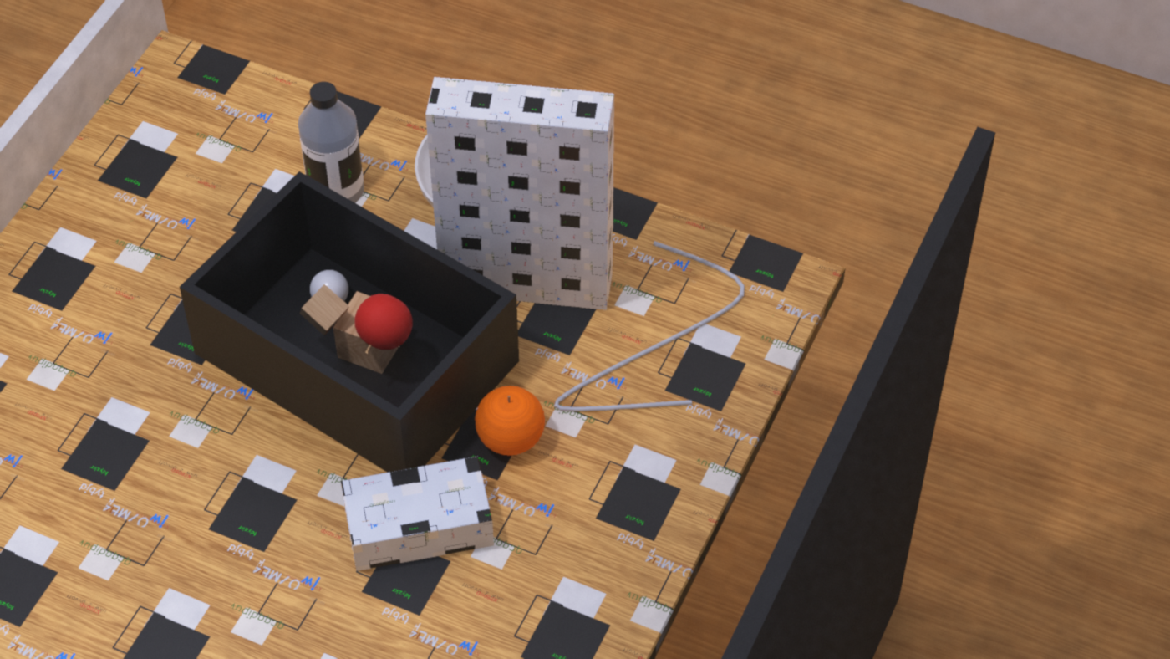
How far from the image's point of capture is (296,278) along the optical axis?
2621mm

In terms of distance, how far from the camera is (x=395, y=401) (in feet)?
8.261

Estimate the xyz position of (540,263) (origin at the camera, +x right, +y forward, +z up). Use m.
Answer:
(-0.049, 2.543, 0.073)

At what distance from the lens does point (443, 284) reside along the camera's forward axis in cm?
251.6

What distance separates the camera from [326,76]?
3715 mm

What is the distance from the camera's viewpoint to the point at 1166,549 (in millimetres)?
3175

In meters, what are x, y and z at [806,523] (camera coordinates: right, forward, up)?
(0.201, 2.094, -0.176)

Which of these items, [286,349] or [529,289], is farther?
[529,289]

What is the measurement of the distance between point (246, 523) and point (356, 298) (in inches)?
11.07

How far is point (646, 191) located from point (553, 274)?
102.9 cm

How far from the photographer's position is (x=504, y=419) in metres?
2.428

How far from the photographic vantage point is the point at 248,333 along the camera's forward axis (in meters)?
2.439

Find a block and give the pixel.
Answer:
(324,309)

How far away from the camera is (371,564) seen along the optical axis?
2.386 m

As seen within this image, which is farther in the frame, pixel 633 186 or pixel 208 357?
pixel 633 186

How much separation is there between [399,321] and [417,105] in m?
1.275

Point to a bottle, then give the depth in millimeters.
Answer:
(331, 142), 2595 millimeters

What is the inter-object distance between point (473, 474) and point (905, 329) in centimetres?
48.0

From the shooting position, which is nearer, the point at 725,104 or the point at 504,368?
the point at 504,368
